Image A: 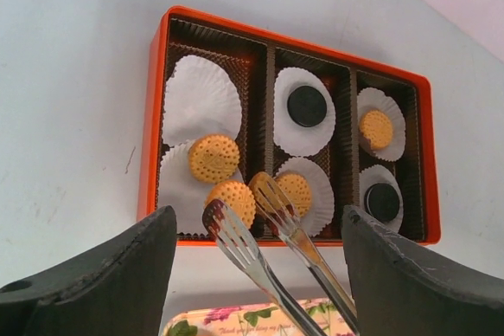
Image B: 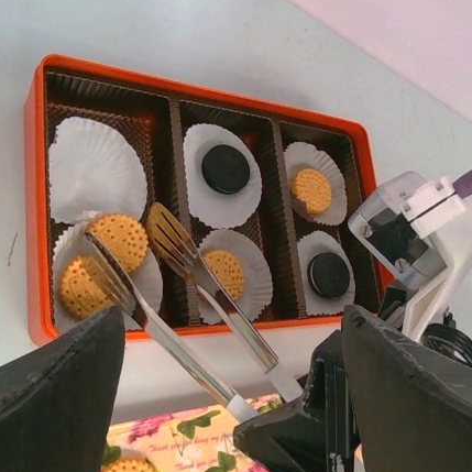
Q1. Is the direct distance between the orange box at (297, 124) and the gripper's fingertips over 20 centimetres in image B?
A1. Yes.

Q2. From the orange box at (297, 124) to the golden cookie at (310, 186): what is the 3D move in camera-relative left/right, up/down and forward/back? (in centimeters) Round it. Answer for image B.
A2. 2 centimetres to the right, 6 centimetres down and 3 centimetres forward.

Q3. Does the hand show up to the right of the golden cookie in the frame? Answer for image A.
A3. Yes.

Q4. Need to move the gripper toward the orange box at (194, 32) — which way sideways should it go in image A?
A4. Left.

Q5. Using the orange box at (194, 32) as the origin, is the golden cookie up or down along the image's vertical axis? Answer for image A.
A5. Down.

